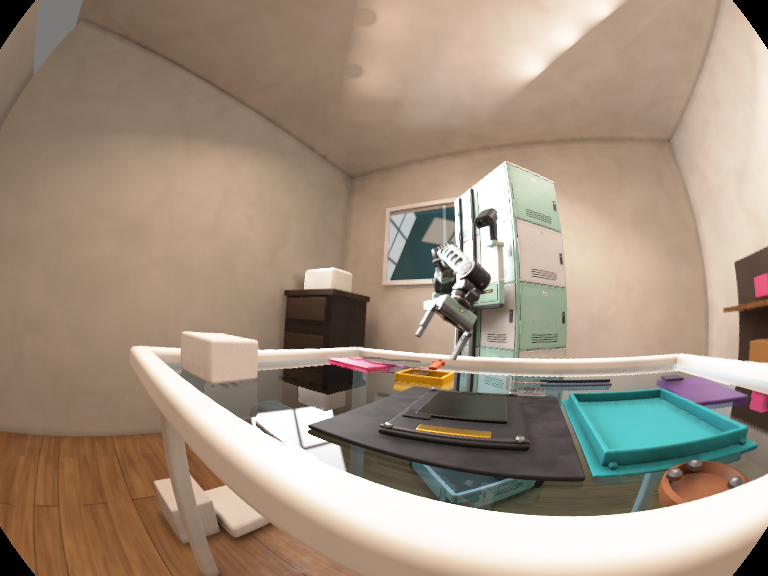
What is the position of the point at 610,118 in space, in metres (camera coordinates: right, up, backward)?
(2.023, 1.514, -1.490)

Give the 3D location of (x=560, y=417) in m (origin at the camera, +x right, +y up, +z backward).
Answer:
(0.267, -0.196, -0.320)

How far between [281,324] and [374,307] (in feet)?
3.168

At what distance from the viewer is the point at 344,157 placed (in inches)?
109.86

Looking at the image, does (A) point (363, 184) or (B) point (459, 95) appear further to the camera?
(A) point (363, 184)

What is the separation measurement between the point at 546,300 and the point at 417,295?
152.5 centimetres

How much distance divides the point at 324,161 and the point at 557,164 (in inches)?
97.14

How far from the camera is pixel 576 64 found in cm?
112.3

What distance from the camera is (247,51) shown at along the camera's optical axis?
49.67 inches

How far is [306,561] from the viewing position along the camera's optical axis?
584 mm

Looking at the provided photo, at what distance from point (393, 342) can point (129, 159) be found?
2.718m

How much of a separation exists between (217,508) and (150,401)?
1021mm

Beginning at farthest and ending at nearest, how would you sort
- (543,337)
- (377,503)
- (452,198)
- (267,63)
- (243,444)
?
(452,198)
(267,63)
(543,337)
(243,444)
(377,503)

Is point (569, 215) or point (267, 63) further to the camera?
point (569, 215)

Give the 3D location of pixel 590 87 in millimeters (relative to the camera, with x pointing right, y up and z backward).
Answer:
(1614, 1567, -1272)

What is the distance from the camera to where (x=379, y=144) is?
2.537 m

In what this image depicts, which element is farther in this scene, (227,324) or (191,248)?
(227,324)

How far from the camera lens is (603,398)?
365 mm

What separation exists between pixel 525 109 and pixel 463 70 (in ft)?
2.233

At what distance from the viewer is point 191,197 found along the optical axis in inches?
60.87

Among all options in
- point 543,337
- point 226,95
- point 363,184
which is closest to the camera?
point 543,337

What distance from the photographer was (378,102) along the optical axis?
6.329ft

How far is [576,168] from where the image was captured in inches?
76.26
